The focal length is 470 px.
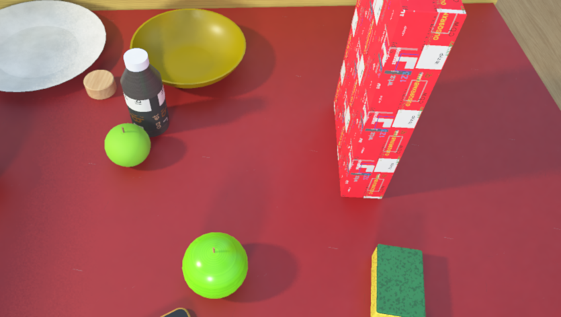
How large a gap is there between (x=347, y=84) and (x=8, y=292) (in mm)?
497

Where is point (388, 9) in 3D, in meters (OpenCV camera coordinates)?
(0.104, -0.144, 0.455)

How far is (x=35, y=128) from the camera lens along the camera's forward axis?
2.280 feet

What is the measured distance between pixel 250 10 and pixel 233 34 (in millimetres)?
114

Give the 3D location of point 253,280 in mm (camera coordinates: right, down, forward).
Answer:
(-34, 151, 579)

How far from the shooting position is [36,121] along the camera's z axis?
27.68 inches

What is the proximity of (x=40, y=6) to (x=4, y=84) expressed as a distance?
0.631ft

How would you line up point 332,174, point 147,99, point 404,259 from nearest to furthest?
1. point 404,259
2. point 147,99
3. point 332,174

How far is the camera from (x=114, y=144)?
0.625m

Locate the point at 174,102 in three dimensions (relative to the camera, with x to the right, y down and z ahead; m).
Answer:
(-0.168, -0.090, 0.744)

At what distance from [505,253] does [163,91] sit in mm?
515

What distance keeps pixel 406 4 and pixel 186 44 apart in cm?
49.3

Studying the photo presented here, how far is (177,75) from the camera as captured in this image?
0.773m

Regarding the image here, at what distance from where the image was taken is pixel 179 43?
81.8 centimetres

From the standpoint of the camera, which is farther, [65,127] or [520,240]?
[65,127]

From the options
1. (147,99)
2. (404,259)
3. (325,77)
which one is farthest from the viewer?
(325,77)

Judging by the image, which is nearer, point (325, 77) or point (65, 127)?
point (65, 127)

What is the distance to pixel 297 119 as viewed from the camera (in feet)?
2.427

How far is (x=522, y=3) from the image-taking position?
2059 millimetres

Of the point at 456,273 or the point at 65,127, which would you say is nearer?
the point at 456,273

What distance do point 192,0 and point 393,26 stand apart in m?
0.549

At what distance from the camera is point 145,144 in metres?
0.642

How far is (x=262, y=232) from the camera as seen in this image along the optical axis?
2.032ft
